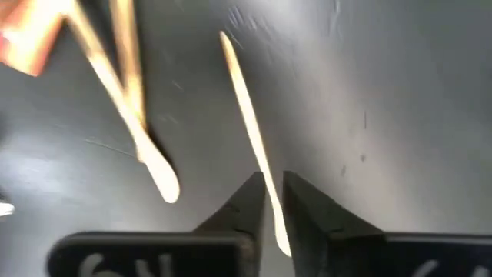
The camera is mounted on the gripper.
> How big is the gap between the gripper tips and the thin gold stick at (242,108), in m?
0.091 m
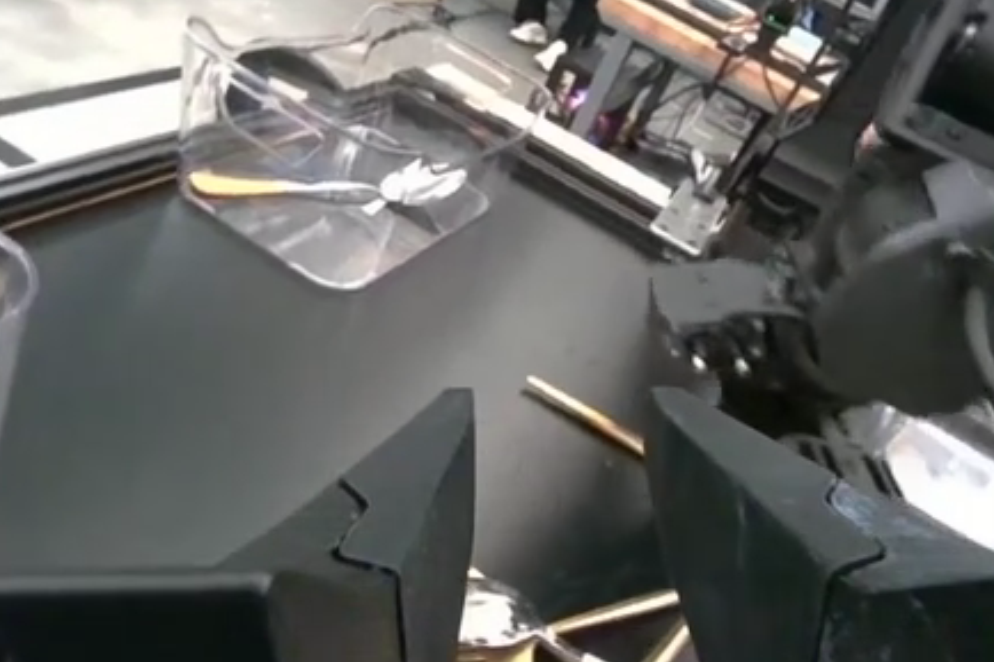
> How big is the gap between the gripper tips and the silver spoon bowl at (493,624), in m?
0.218 m
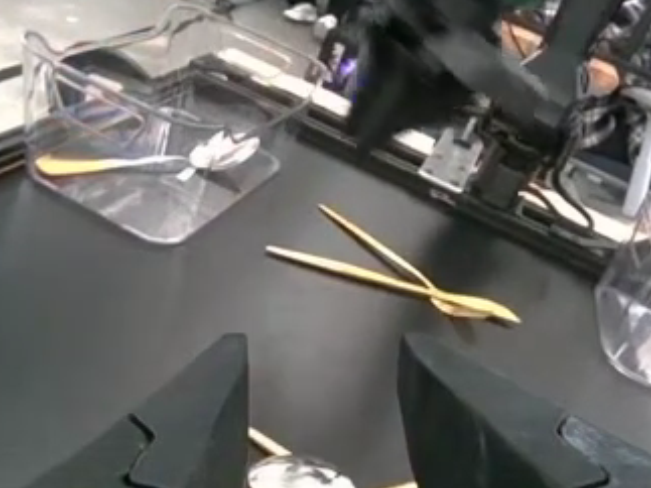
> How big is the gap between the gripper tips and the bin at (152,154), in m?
0.404 m
